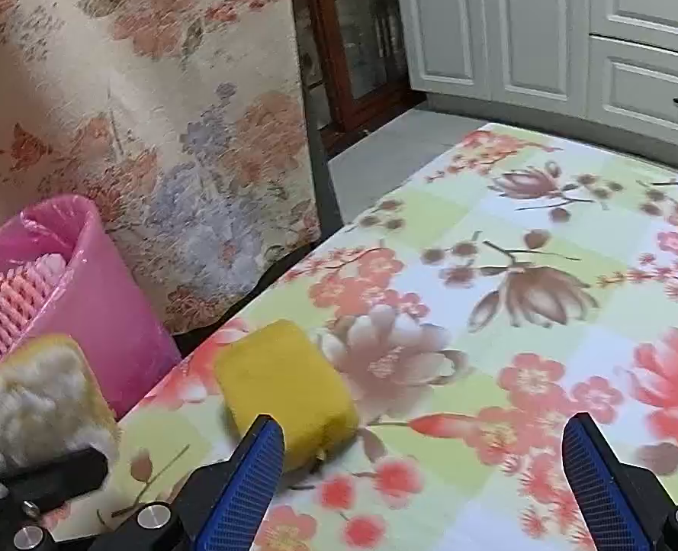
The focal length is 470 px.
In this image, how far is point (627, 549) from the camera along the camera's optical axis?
0.201 ft

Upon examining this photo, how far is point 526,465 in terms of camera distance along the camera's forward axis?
0.565ft

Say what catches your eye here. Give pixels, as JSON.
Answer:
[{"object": "floral curtain", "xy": [37, 30]}]

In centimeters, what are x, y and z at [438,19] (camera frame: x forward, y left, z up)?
(157.3, -33.5, 97.9)

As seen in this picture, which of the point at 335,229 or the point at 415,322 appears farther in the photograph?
the point at 335,229

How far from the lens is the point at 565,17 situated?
4.033 feet

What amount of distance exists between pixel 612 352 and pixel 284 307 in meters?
0.19

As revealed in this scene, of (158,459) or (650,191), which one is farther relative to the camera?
(650,191)

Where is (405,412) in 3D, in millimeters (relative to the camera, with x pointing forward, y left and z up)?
(209, -30, -63)

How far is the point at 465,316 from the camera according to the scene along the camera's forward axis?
0.24m

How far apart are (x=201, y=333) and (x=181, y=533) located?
1.660ft

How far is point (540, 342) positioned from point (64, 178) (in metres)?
0.41

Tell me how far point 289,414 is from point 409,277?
4.78 inches

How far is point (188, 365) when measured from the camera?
10.53 inches

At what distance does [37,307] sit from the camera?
23.1 cm

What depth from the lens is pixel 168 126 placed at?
464mm

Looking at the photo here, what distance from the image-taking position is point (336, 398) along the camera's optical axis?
0.19 meters

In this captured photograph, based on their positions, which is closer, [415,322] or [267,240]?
[415,322]
